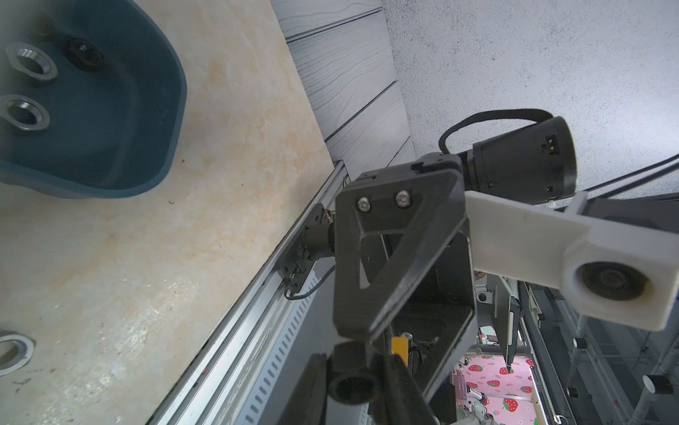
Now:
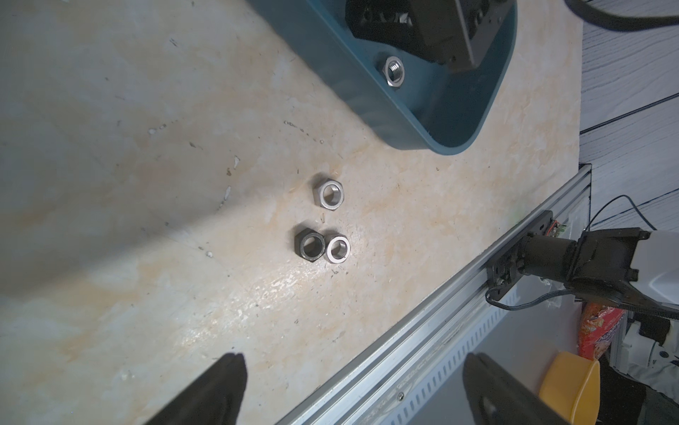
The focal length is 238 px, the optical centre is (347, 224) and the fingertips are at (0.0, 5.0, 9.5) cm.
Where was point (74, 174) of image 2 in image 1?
out of view
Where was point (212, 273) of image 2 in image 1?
out of view
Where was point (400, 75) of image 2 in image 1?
[40, 116]
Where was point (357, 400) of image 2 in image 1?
out of view
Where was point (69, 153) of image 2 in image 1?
out of view
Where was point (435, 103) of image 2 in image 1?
[131, 137]
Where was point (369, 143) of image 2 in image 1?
[25, 203]
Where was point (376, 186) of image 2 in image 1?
[66, 248]
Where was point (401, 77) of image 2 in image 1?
[43, 118]
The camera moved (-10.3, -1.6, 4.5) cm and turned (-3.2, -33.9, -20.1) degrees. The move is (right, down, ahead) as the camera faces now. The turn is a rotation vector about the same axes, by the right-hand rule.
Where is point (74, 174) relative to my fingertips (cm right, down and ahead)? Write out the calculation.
Match in image 1: out of view, so can't triangulate
Depth by eye ≈ 13.1 cm
Right of the camera = (x - centre x) × depth / focal length = (74 - 347) × 13.1 / 238 = -15.0 cm
Down from the camera = (y - centre y) × depth / focal length = (174 - 224) × 13.1 / 238 = -2.8 cm
From the fingertips = (right, down, depth) - fingertips = (-15.0, -2.8, 13.1) - (0.0, 5.0, 9.5) = (-15.0, -7.8, 3.6) cm
Between the fingers? no
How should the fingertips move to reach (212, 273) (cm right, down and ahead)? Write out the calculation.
Match in image 1: out of view, so can't triangulate
Depth by eye ≈ 17.3 cm
Right of the camera ≈ -9.8 cm
Down from the camera ≈ 3.3 cm
From the fingertips = (right, down, depth) - fingertips = (-9.8, 3.3, 17.3) - (0.0, 5.0, 9.5) = (-9.8, -1.7, 7.8) cm
Between the fingers? no
